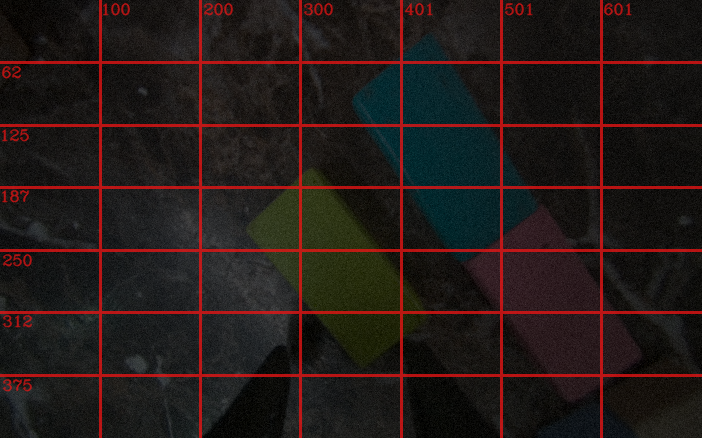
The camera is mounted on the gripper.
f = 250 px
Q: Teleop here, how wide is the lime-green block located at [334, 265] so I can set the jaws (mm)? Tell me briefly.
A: Just about 31 millimetres.
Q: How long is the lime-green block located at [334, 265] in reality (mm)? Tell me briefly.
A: Around 61 millimetres, longest side.
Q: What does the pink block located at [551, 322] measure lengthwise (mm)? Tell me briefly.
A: It's about 61 millimetres long.
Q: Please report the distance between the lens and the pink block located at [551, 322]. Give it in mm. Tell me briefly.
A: I'd say 82 millimetres.
